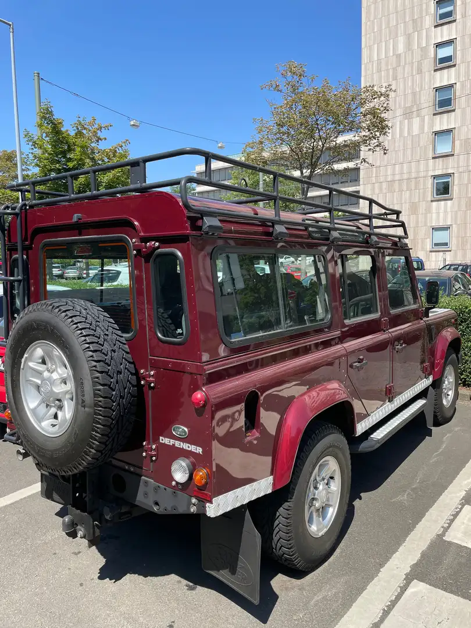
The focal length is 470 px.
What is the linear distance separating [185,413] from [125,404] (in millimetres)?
324

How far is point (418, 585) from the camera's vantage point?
2.99 meters

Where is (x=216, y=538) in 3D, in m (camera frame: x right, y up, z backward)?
(-0.11, -1.27, -2.69)

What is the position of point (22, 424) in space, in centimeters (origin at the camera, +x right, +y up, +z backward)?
(-123, -64, -274)

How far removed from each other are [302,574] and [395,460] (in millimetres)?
2148

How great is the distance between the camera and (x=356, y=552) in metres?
3.35

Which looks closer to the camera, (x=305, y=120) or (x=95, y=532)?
(x=95, y=532)

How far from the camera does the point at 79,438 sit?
7.93 feet

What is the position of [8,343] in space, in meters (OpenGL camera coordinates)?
(-1.32, -0.17, -2.77)

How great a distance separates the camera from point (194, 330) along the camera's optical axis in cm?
245

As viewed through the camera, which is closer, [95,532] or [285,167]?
[95,532]

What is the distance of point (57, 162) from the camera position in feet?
39.5

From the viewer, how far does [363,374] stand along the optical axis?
12.5ft

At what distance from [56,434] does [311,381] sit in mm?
1593

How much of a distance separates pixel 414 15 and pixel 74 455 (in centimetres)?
3724

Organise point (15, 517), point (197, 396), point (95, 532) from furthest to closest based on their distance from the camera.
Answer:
point (15, 517) → point (95, 532) → point (197, 396)

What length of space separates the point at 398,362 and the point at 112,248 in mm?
2873

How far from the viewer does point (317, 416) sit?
3.31 metres

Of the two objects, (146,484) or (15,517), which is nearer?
(146,484)

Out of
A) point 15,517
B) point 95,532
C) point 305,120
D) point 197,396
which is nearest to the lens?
point 197,396

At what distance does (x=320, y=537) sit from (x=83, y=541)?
1749 mm

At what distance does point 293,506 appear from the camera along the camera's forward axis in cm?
286

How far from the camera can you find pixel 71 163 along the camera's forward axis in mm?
11906
